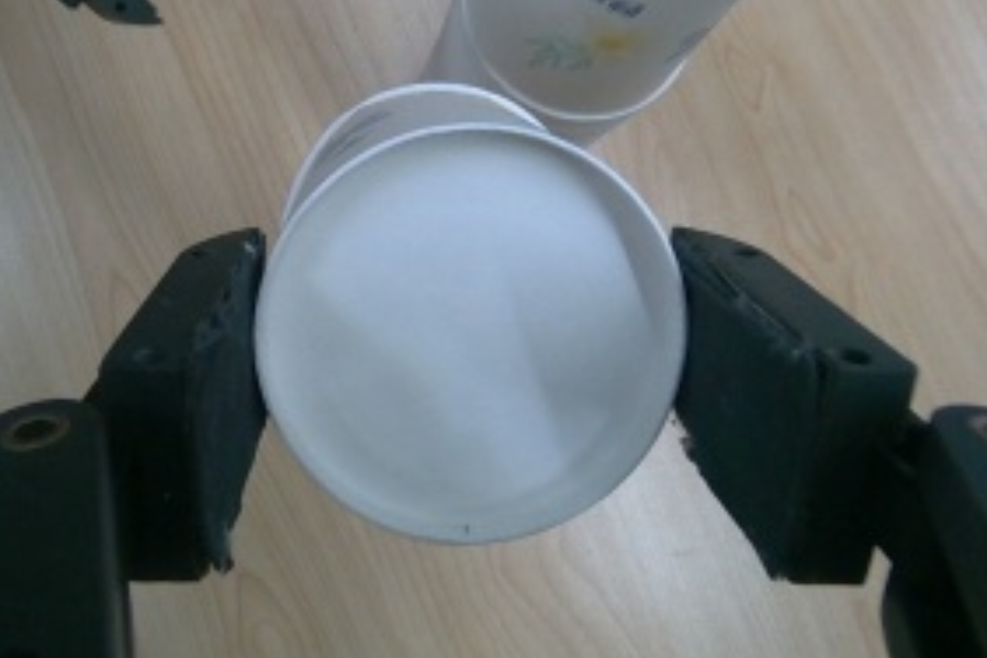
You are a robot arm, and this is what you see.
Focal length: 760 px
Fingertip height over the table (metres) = 0.204
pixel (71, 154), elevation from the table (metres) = 0.000
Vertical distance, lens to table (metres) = 0.315
